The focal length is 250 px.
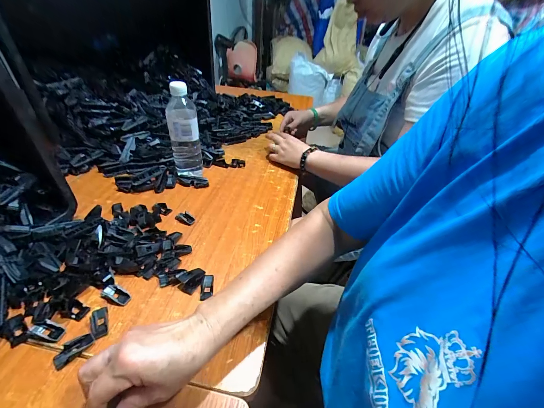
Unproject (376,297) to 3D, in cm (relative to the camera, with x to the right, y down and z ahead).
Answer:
(10.5, 9.3, 25.0)

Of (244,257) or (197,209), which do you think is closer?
(244,257)

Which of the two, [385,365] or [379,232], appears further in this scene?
[379,232]

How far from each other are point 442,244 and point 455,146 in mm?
80

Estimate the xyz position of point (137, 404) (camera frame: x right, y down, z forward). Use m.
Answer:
(-0.131, 0.195, 0.244)

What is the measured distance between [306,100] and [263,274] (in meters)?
1.245

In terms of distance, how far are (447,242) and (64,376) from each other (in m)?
0.424

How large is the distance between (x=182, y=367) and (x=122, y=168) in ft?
1.695

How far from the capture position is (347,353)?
0.966 ft

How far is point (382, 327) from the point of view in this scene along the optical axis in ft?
0.782

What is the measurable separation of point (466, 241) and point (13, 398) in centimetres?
47.1

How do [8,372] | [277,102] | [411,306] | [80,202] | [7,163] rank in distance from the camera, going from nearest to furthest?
1. [411,306]
2. [8,372]
3. [7,163]
4. [80,202]
5. [277,102]

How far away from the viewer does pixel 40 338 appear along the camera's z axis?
31.6 cm

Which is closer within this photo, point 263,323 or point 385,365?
point 385,365

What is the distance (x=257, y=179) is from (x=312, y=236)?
0.332 metres

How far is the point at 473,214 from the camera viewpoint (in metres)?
0.185

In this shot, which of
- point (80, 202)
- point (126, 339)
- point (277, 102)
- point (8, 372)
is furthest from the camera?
point (277, 102)

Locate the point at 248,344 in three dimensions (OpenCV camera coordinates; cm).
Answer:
(-3.1, 18.4, 32.7)

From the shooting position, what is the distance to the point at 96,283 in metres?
0.375

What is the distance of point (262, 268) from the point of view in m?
0.321

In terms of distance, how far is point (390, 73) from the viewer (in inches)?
23.26

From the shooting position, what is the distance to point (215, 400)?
0.280m

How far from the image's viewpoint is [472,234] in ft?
0.602
